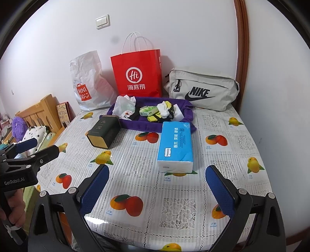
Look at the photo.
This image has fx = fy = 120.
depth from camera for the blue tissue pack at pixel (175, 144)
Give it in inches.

12.0 inches.

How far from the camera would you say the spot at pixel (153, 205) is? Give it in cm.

24.1 centimeters.

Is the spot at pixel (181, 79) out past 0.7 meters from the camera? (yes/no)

No.

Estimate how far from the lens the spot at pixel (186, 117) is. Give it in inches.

17.2 inches.

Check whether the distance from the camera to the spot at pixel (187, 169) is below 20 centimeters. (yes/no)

No.

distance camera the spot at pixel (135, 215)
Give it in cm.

22.2 centimeters.

